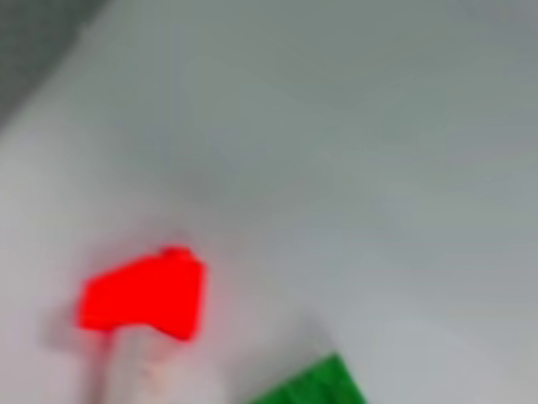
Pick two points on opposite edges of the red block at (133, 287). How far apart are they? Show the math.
Actual span ≈ 3.1 cm
Endpoints: (84, 283), (203, 295)
Span in the image = √((203 - 84)² + (295 - 283)²) = 120 px
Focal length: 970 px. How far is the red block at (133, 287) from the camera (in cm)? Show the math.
Distance from the camera = focal length × actual span / span in the image = 970 × 3.1 / 120 = 25.1 cm
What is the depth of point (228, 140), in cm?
28.7
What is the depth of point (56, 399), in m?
0.253
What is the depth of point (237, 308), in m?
0.269
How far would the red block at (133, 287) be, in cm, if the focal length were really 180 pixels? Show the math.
Distance from the camera = focal length × actual span / span in the image = 180 × 3.1 / 120 = 4.7 cm
